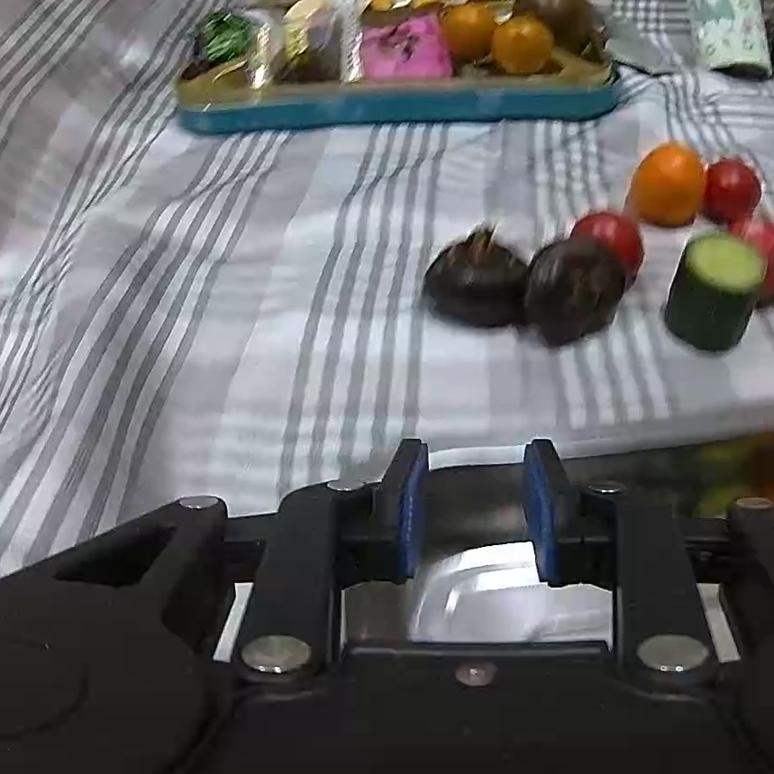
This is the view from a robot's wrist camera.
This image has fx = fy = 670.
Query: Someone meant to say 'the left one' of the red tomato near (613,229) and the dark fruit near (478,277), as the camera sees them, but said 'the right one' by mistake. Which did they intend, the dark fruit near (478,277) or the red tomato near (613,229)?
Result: the dark fruit
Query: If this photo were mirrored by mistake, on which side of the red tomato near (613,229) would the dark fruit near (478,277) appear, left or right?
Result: right
